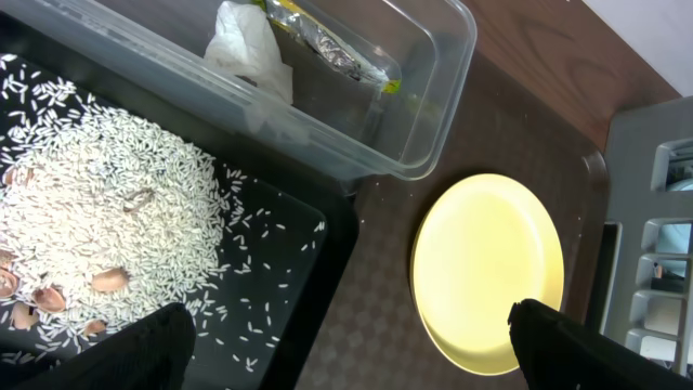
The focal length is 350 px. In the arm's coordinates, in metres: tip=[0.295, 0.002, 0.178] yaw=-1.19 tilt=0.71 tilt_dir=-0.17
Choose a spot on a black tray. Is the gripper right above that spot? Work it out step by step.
Black tray: pixel (306, 205)
Going straight down, the gripper lands at: (245, 270)
Error right in the picture ~ 0.046 m
Error up in the picture ~ 0.050 m
Picture right, in the arm's axes = (cos(yaw), sin(yaw)) = (cos(-1.19), sin(-1.19)) = (0.372, -0.928)
Picture up, in the arm's axes = (-sin(yaw), cos(yaw)) = (0.928, 0.372)
Move = error right * picture right + error up * picture up = 0.046 * (0.372, -0.928) + 0.050 * (0.928, 0.372) = (0.064, -0.024) m
Goal = tip + move = (0.295, 0.002) + (0.064, -0.024) = (0.359, -0.022) m
Distance to move = sqrt(0.064**2 + (-0.024)**2) = 0.068 m
Lined up (within 0.02 m)? 0.068 >= 0.02, so no
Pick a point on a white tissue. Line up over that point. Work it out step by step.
White tissue: pixel (242, 49)
Going straight down, the gripper lands at: (245, 270)
Error right in the picture ~ -0.015 m
Error up in the picture ~ 0.156 m
Picture right, in the arm's axes = (cos(yaw), sin(yaw)) = (cos(-1.19), sin(-1.19)) = (0.372, -0.928)
Picture up, in the arm's axes = (-sin(yaw), cos(yaw)) = (0.928, 0.372)
Move = error right * picture right + error up * picture up = -0.015 * (0.372, -0.928) + 0.156 * (0.928, 0.372) = (0.139, 0.072) m
Goal = tip + move = (0.295, 0.002) + (0.139, 0.072) = (0.434, 0.074) m
Distance to move = sqrt(0.139**2 + 0.072**2) = 0.157 m
Lined up to begin with (within 0.02 m)? 0.157 >= 0.02, so no
